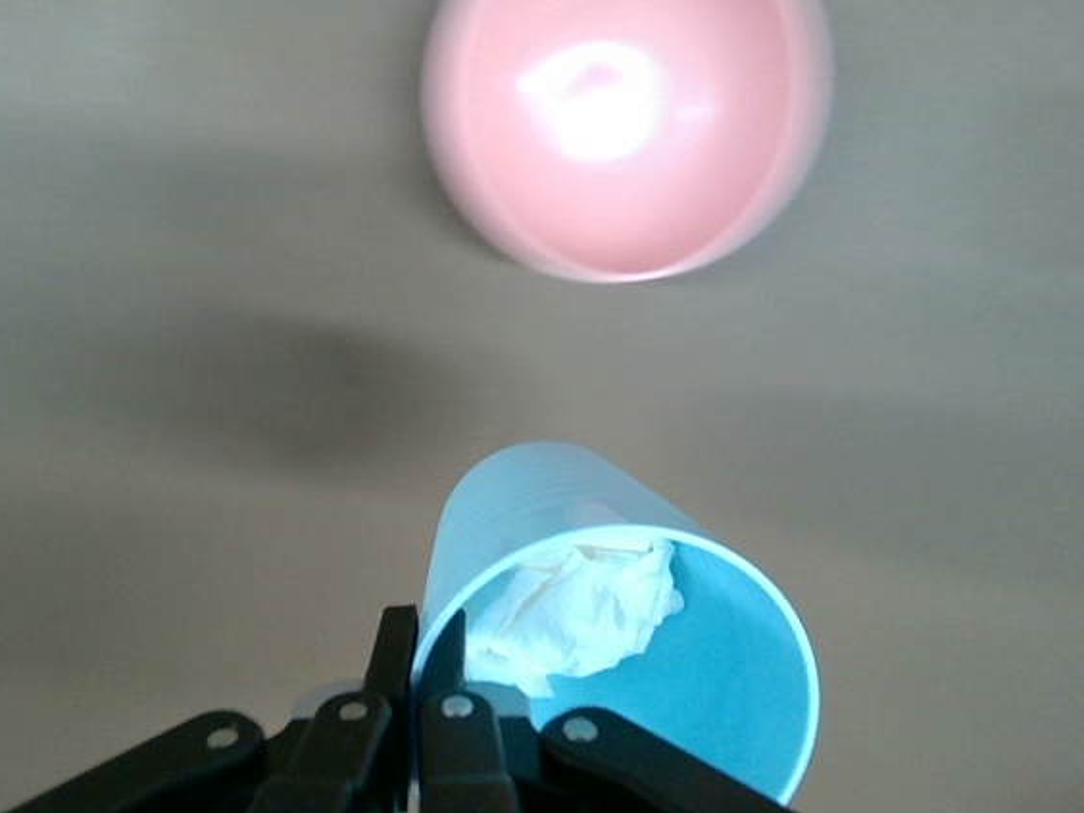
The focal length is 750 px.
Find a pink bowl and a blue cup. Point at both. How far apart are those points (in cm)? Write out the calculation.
Pink bowl: pixel (629, 72), depth ≈ 30.1 cm
Blue cup: pixel (723, 685), depth ≈ 15.8 cm
Gap across the image ≈ 18.9 cm
Depth gap = 30.1 − 15.8 = 14.3 cm
Straight-line distance = √(gap across the image² + depth gap²) = √(18.9² + 14.3²) = 23.7 cm
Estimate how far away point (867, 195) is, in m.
0.33
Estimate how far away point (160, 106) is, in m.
0.32
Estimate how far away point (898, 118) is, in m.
0.32
